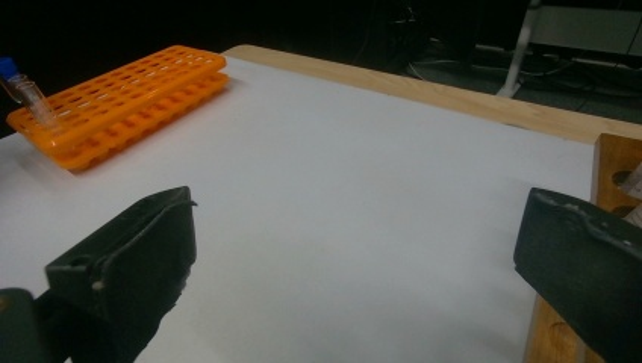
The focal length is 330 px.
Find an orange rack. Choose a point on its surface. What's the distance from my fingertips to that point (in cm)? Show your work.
Where the fingertips would meet: at (346, 200), depth ~ 11.2 cm
Orange rack: at (118, 106), depth ~ 37.8 cm
Ahead = object depth - fingertip depth = 37.8 - 11.2 = 26.6 cm
Right of the fingertips ~ -24.2 cm
Down from the fingertips ~ -9.3 cm
Straight-line distance = sqrt(ahead**2 + right**2 + down**2) = sqrt(26.6**2 + (-24.2)**2 + (-9.3)**2) = 37.1 cm
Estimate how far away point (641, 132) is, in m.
0.357
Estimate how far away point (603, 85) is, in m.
1.546
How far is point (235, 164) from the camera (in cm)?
35.2
